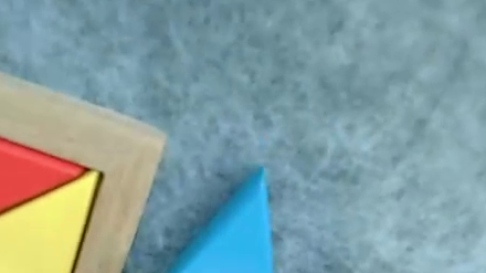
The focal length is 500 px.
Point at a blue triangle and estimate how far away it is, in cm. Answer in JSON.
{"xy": [233, 263], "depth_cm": 10.7}
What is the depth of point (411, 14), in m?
0.096
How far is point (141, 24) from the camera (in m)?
0.098
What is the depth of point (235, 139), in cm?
10.6
